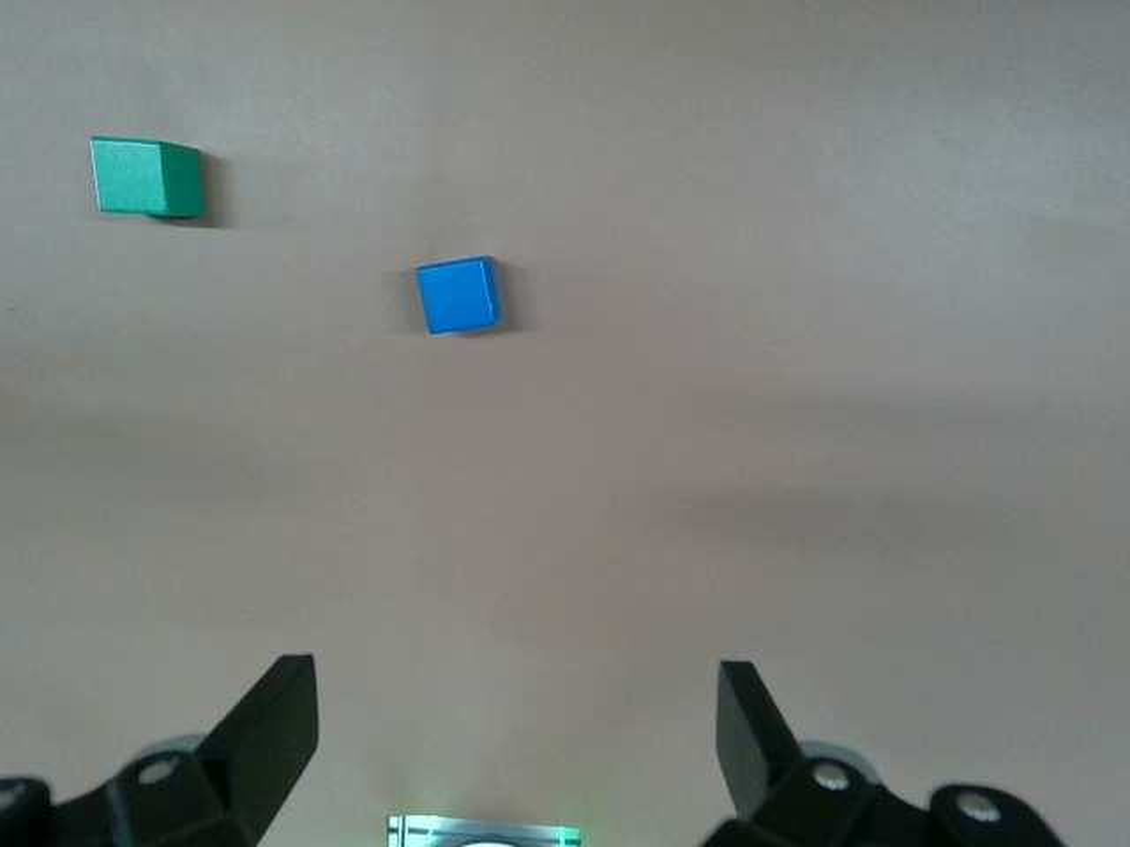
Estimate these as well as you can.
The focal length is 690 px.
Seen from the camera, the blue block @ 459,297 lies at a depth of 0.494m.
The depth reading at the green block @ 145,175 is 0.464m.
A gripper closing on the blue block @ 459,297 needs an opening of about 0.056m.
